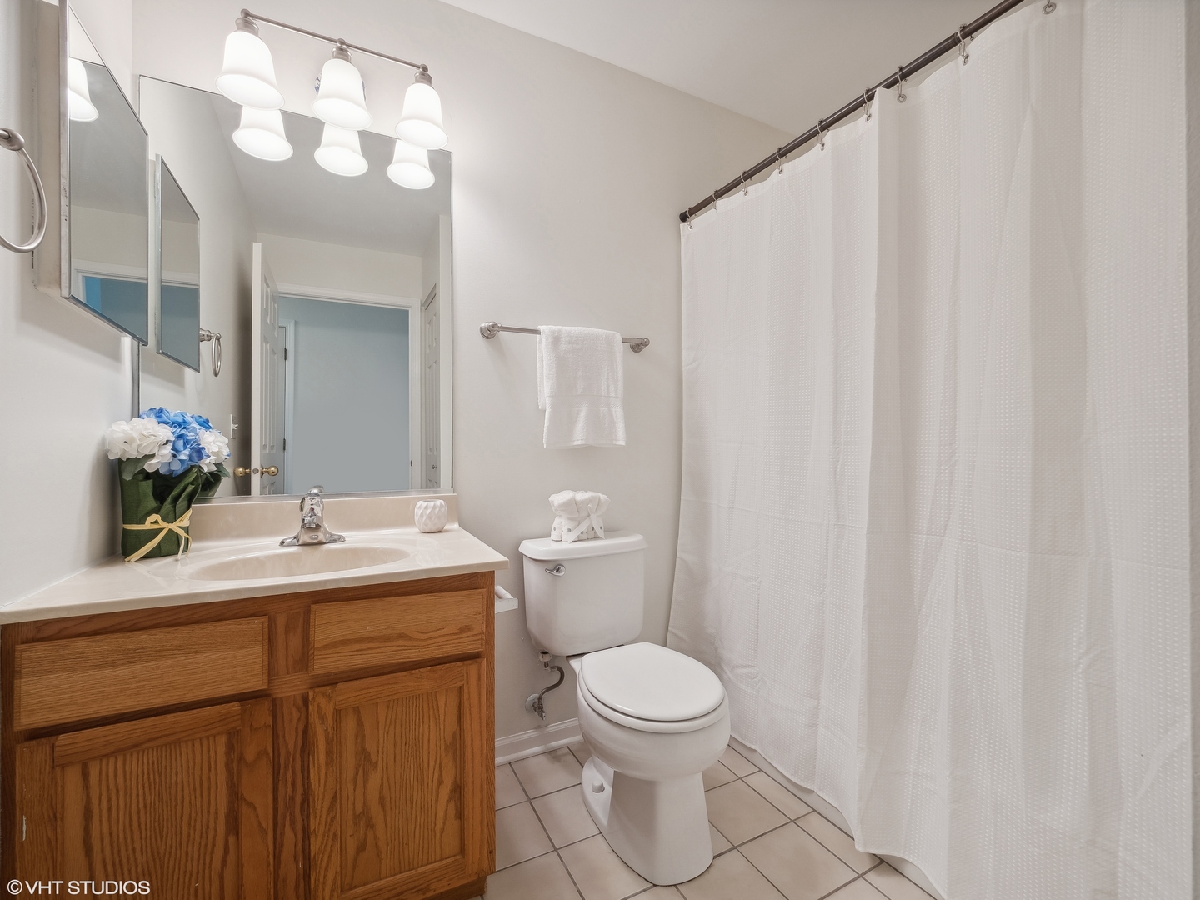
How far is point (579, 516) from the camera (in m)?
1.58
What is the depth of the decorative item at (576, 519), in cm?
162.7
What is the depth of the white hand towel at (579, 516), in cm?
162.7
